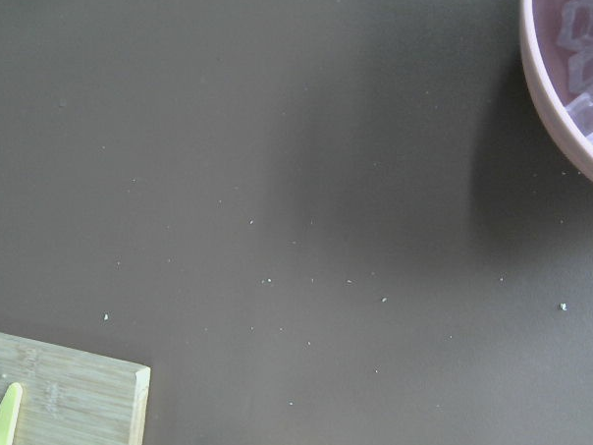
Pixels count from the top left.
Estimate depth: the spot at pixel 218,394. Give it in mm. Reply in plain English.
About 301 millimeters.
Estimate depth: the spot at pixel 11,261. Give it in mm. Reply in plain English.
About 346 millimeters.
Estimate depth: the spot at pixel 235,366. Give it in mm. Reply in plain English.
About 299 millimeters.
